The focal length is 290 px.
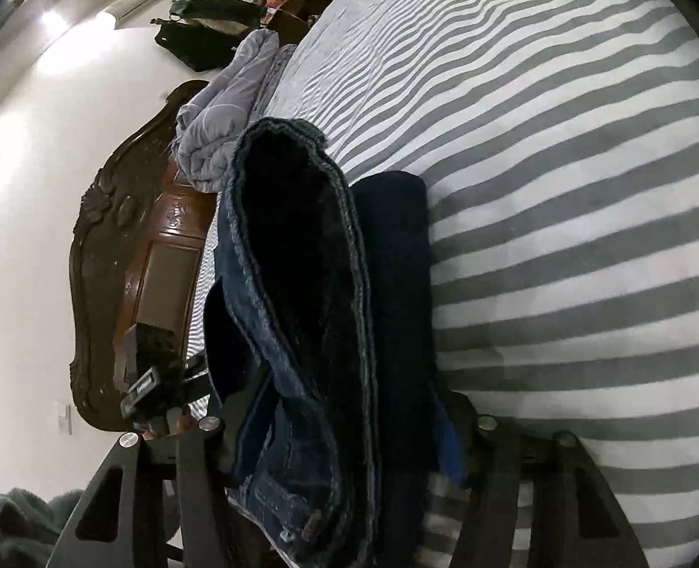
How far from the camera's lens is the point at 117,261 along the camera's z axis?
109.6cm

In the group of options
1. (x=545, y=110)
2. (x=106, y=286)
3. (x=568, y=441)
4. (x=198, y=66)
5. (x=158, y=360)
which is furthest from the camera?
(x=198, y=66)

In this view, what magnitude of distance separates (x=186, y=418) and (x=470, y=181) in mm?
380

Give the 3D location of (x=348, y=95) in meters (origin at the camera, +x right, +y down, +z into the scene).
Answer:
(-0.001, -0.186, 0.245)

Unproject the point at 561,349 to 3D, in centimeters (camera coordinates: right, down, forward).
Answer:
(6.3, 1.9, 6.8)

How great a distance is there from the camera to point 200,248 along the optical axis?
1.273m

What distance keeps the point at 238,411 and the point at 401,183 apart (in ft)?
0.373

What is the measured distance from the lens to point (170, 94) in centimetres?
138.5

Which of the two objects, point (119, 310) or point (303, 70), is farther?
point (119, 310)

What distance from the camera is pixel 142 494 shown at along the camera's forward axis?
0.045 meters

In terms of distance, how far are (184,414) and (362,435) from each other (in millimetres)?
320

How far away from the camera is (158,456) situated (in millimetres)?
60

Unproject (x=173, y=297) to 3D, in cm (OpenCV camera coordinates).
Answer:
(-81.1, 5.9, 117.0)

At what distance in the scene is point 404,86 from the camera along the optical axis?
0.544 ft

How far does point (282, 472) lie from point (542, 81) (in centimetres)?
19.3

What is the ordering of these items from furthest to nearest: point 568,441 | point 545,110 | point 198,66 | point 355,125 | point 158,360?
point 198,66
point 158,360
point 355,125
point 545,110
point 568,441

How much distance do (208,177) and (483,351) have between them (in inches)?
51.71

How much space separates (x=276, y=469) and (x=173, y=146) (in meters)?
1.371

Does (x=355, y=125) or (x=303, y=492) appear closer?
(x=303, y=492)

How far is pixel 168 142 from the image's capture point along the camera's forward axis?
4.371ft

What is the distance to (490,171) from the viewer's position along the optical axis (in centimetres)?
10.2

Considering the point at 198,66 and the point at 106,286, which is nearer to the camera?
the point at 106,286

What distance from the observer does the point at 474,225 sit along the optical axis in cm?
10.5
